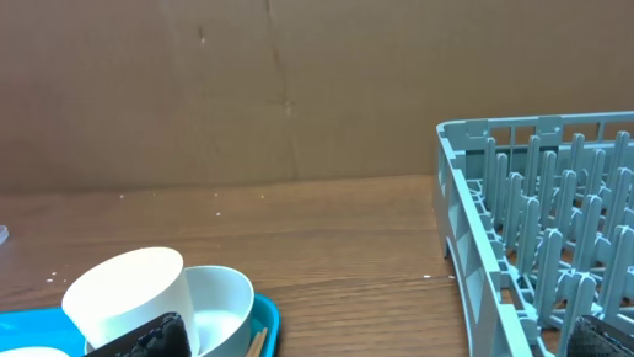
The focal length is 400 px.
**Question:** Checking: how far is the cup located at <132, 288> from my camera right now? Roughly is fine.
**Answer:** 27cm.

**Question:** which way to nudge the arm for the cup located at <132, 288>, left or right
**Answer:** Left.

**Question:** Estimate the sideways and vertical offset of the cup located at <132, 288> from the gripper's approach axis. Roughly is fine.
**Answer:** Left 17cm, down 10cm.

